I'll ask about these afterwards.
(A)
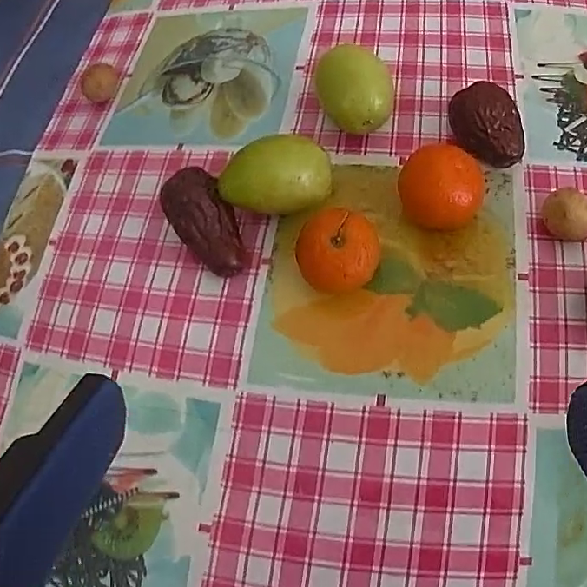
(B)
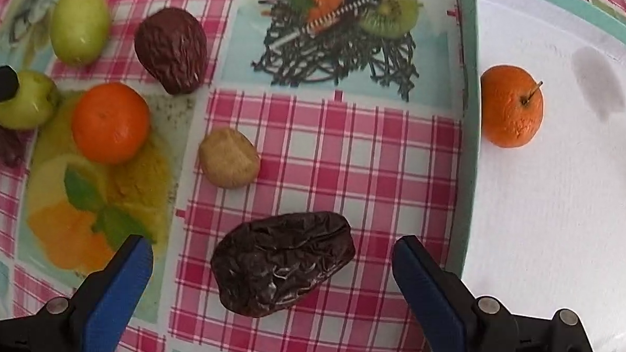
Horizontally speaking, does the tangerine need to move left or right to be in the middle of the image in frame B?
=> right
